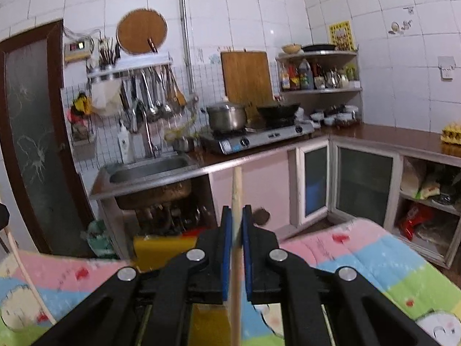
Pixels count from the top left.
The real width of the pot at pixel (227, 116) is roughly 0.2m.
